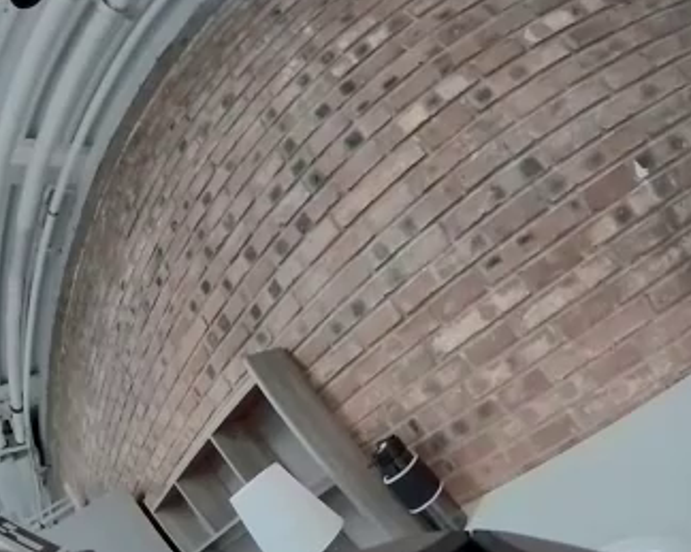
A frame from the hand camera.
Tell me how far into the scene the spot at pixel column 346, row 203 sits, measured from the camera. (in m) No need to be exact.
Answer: Around 0.75 m.
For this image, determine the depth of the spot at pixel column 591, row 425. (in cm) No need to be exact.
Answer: Its depth is about 46 cm.
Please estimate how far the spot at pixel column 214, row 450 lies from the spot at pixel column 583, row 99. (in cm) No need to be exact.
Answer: About 132 cm apart.
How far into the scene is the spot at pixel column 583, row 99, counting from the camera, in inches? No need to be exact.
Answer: 20 in or so.
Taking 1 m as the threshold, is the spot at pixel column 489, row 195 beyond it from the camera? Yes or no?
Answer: no
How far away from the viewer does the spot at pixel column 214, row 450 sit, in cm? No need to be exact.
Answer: Its depth is about 97 cm.
